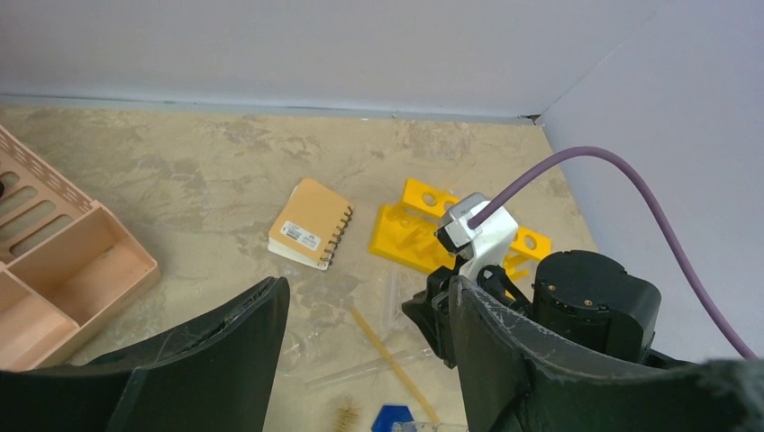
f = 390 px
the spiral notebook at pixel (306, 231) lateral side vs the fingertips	left
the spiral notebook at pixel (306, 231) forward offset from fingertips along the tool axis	244 mm
